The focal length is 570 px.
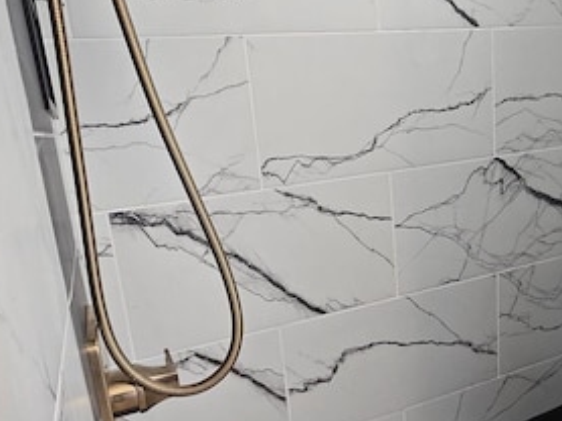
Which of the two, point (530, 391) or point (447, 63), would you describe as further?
point (530, 391)

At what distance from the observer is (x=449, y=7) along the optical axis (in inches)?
49.0

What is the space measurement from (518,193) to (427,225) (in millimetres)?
277

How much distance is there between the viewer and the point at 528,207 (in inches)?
54.8

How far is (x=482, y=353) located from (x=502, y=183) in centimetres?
44

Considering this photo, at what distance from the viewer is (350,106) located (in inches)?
47.1

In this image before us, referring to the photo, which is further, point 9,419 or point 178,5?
point 178,5

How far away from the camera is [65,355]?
1.79 feet

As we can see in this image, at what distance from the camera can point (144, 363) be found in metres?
1.10

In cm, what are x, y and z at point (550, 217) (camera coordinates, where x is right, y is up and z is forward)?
(71, -2, 142)

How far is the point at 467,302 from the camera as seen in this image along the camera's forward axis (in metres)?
1.36

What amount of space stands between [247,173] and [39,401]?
0.79 m

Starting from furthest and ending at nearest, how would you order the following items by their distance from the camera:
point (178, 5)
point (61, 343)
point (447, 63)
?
point (447, 63)
point (178, 5)
point (61, 343)

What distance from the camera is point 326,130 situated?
1.18 m

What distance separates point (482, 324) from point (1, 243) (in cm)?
127

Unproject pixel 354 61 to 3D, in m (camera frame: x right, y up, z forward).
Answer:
(0.16, 0.30, 1.19)

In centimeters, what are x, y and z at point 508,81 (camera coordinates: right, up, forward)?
(54, 30, 132)

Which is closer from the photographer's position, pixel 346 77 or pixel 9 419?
pixel 9 419

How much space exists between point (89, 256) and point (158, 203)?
423 mm

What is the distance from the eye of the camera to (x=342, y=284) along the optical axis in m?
1.24

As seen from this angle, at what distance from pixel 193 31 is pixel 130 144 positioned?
0.78 ft

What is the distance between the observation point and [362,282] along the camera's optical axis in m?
1.25

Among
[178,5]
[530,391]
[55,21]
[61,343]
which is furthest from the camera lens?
[530,391]
